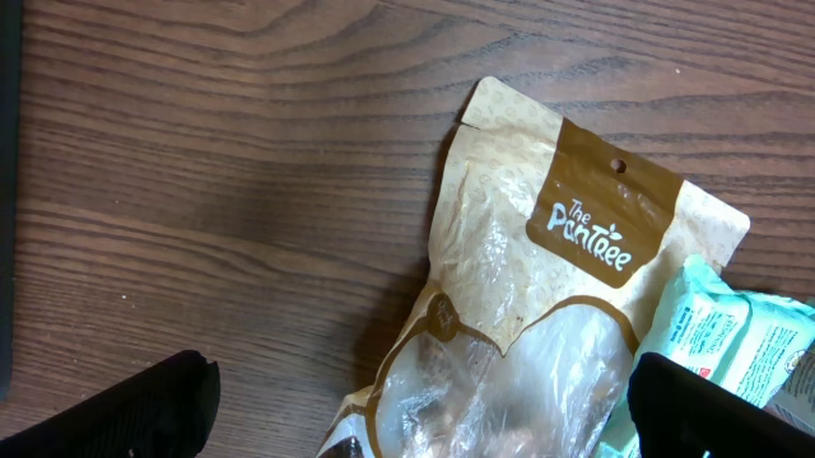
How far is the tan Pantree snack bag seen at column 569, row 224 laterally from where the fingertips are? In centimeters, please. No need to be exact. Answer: Something like 7 cm to the right.
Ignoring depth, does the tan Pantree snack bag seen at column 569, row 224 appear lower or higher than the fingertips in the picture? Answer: The tan Pantree snack bag seen at column 569, row 224 is higher in the picture.
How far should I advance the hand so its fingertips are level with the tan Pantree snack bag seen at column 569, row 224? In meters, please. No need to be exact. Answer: 0.09 m more.
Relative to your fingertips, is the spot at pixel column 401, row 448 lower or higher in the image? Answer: The spot at pixel column 401, row 448 is lower in the image.
